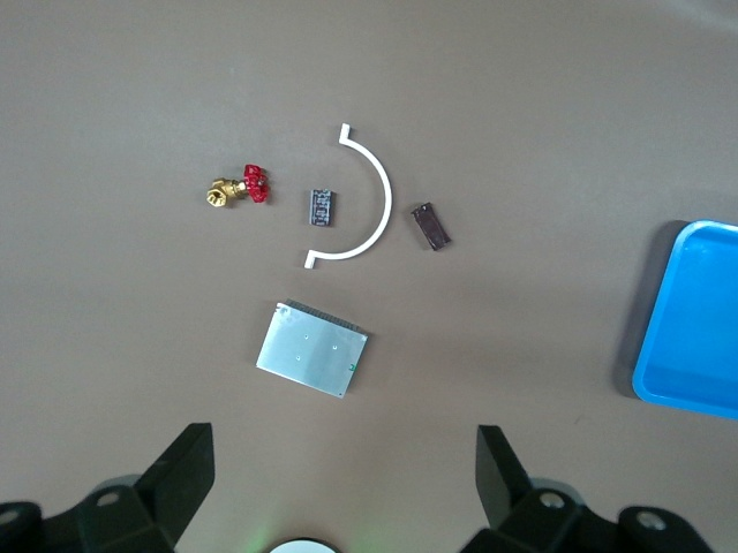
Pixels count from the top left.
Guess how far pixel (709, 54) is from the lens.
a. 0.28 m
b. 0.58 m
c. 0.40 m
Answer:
b.
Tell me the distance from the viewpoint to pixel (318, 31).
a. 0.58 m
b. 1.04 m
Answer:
a.
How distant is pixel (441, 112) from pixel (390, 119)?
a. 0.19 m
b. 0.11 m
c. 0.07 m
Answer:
c.
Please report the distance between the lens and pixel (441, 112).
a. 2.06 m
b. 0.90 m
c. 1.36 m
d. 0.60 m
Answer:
d.
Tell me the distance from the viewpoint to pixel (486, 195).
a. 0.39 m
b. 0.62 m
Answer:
b.
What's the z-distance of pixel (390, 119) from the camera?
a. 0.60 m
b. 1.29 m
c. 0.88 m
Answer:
a.
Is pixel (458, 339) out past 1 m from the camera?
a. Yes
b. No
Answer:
b.
